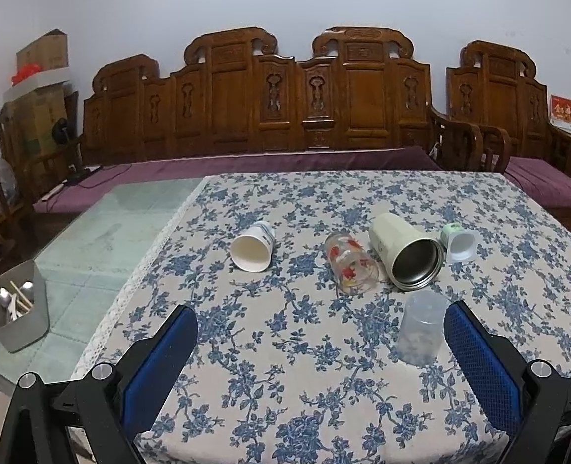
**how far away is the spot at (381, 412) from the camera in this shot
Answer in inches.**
11.1 in

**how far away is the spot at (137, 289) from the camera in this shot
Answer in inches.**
19.7 in

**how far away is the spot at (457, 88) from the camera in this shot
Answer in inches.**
51.2 in

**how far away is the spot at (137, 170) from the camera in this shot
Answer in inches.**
57.5 in

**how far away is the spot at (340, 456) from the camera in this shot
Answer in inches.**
9.7 in

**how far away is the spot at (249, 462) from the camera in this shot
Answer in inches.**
9.8 in

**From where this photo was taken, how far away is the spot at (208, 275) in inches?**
20.3 in

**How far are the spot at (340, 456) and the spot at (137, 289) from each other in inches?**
16.7 in

